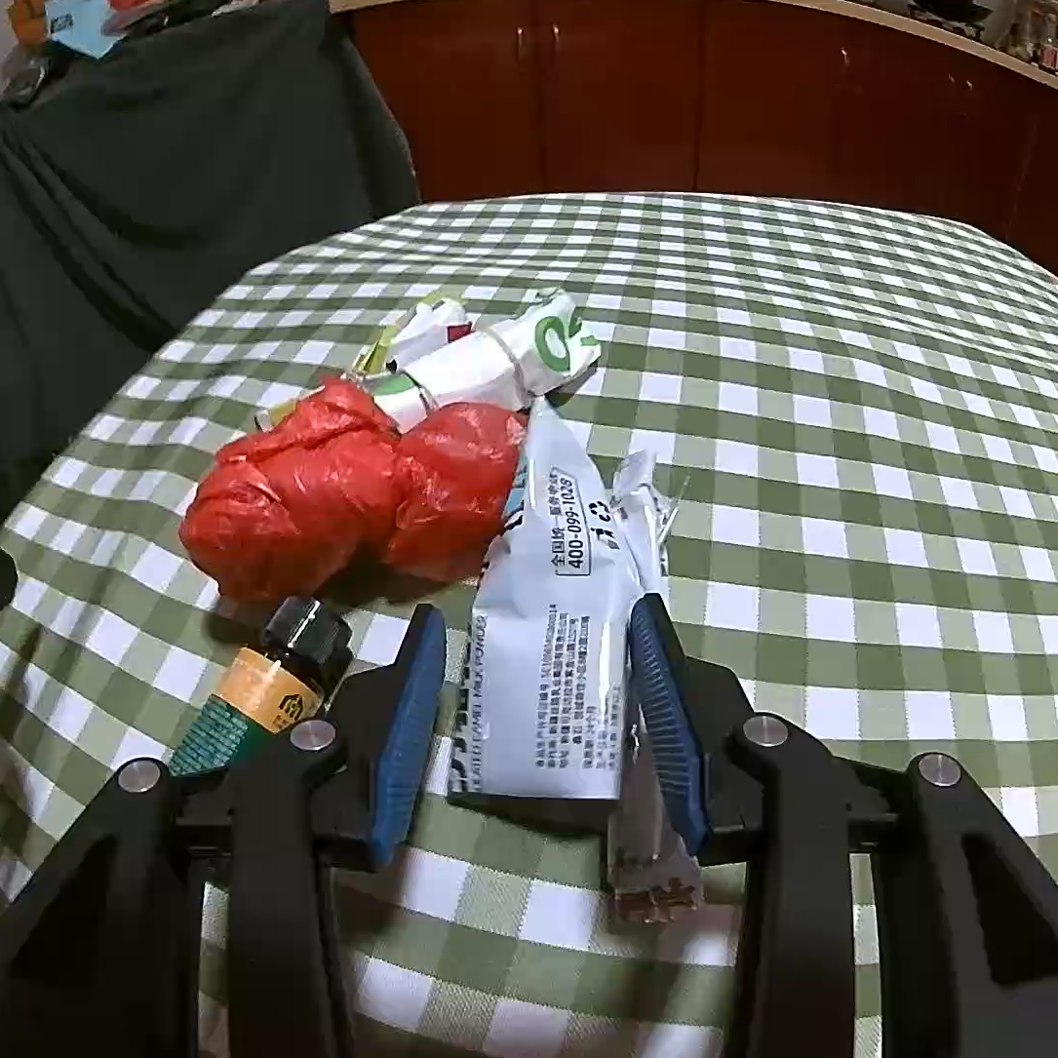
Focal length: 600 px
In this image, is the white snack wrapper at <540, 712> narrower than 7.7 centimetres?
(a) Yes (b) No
a

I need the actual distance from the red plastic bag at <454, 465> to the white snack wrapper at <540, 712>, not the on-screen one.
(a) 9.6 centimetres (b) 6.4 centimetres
b

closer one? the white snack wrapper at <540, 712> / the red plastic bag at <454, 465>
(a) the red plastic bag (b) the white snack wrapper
b

